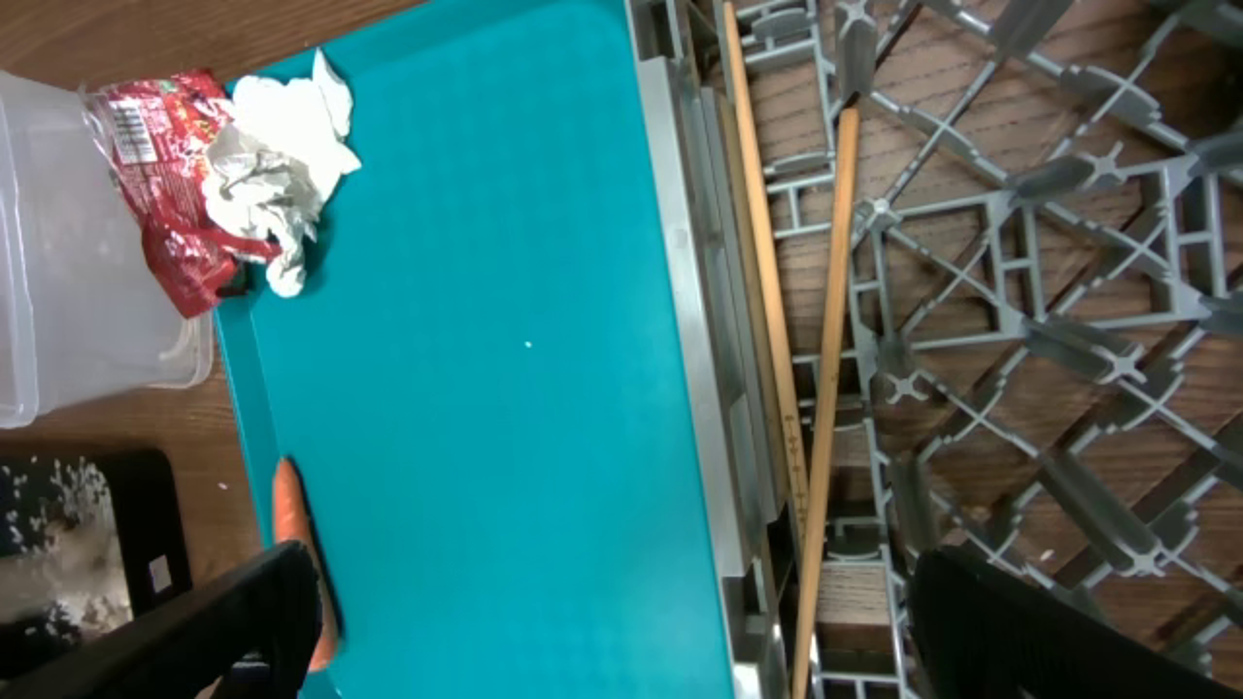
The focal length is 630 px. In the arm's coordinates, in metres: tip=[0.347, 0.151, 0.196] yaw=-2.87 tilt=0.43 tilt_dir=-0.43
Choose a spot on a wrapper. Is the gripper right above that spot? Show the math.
Wrapper: pixel (167, 134)
Spot straight below the gripper: (738, 403)
Offset right in the picture ~ -0.332 m
Offset up in the picture ~ 0.111 m
Picture right, in the arm's axes = (cos(yaw), sin(yaw)) = (cos(-2.87), sin(-2.87)) = (-0.963, -0.268)
Picture up, in the arm's axes = (-sin(yaw), cos(yaw)) = (0.268, -0.963)
Move = offset right * picture right + offset up * picture up = -0.332 * (-0.963, -0.268) + 0.111 * (0.268, -0.963) = (0.349, -0.018) m
Target = tip + move = (0.347, 0.151) + (0.349, -0.018) = (0.696, 0.133) m
Distance to move = sqrt(0.349**2 + (-0.018)**2) = 0.349 m
Lined up (within 0.02 m)? 0.349 >= 0.02, so no
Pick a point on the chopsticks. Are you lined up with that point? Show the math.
Chopsticks: pixel (826, 332)
Spot straight below the gripper: (738, 403)
Offset right in the picture ~ 0.024 m
Offset up in the picture ~ 0.017 m
Picture right, in the arm's axes = (cos(yaw), sin(yaw)) = (cos(-2.87), sin(-2.87)) = (-0.963, -0.268)
Picture up, in the arm's axes = (-sin(yaw), cos(yaw)) = (0.268, -0.963)
Move = offset right * picture right + offset up * picture up = 0.024 * (-0.963, -0.268) + 0.017 * (0.268, -0.963) = (-0.019, -0.023) m
Target = tip + move = (0.347, 0.151) + (-0.019, -0.023) = (0.328, 0.128) m
Distance to move = sqrt((-0.019)**2 + (-0.023)**2) = 0.030 m
Lined up (within 0.02 m)? 0.030 >= 0.02, so no
